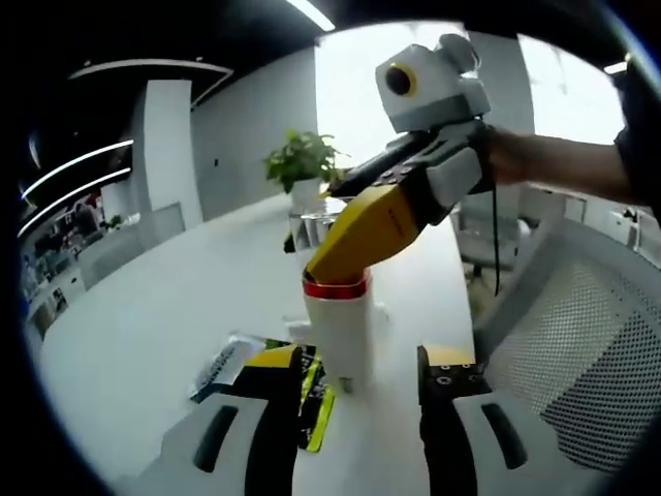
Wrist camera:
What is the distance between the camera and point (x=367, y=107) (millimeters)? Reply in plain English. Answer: About 1847 millimeters.
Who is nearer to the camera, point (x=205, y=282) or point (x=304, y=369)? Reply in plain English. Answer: Point (x=304, y=369) is the nearer one.
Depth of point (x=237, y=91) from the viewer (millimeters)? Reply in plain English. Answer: Estimated at 1975 millimeters.
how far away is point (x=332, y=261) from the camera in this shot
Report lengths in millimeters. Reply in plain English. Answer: Approximately 91 millimeters.
